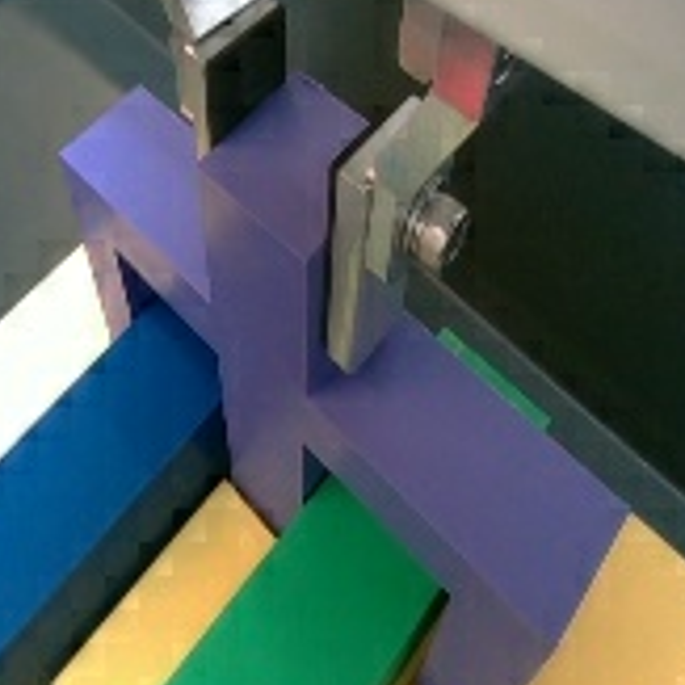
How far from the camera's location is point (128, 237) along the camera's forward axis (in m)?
0.179

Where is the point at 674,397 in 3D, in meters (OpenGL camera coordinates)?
(0.125, -0.016, -0.264)

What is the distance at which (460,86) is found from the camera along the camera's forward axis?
0.359 feet

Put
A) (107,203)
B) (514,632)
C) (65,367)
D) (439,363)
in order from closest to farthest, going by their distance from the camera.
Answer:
1. (514,632)
2. (439,363)
3. (107,203)
4. (65,367)

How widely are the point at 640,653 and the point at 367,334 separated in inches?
4.55

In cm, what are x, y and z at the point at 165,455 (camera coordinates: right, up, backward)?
(-5.1, -2.4, -18.3)

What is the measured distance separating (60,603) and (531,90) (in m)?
0.210

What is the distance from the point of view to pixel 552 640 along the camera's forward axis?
12.9cm

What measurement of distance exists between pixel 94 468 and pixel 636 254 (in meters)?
0.198

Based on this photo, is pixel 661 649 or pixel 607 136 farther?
pixel 607 136

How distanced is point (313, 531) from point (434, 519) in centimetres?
4.0

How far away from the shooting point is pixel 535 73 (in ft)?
0.832

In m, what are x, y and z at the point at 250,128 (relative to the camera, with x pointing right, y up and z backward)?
(-0.020, 0.034, -0.141)

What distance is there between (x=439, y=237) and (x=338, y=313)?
0.090 feet

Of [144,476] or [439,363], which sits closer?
[439,363]

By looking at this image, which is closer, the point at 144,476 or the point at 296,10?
the point at 144,476

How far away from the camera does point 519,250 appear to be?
0.939 feet

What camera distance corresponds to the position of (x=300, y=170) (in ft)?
0.444

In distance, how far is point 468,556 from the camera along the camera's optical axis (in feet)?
0.447

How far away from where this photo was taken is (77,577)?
0.170m

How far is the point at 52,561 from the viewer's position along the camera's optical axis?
0.166 m

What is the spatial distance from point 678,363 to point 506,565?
15.4cm

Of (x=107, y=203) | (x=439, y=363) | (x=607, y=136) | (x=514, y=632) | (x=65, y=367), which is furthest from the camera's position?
(x=607, y=136)
